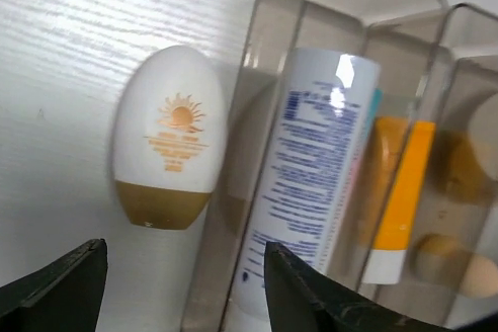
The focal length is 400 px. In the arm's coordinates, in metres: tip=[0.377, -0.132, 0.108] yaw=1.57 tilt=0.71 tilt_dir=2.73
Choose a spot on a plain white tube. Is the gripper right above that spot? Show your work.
Plain white tube: pixel (307, 152)
Going straight down, the gripper lands at: (145, 205)
Gap right in the picture: about 0.063 m
Gap up in the picture: about 0.032 m
Picture right, in the arm's axes = (cos(yaw), sin(yaw)) = (cos(1.57), sin(1.57)) = (0.001, 1.000)
Picture up, in the arm's axes = (-sin(yaw), cos(yaw)) = (-1.000, 0.001)
Move = gap right * picture right + gap up * picture up = 0.063 * (0.001, 1.000) + 0.032 * (-1.000, 0.001) = (-0.032, 0.063) m
New position = tip + move = (0.377, -0.132) + (-0.032, 0.063) = (0.345, -0.069) m
Distance to move = sqrt((-0.032)^2 + 0.063^2) = 0.071 m
Lined up (within 0.02 m)? 0.071 >= 0.02, so no
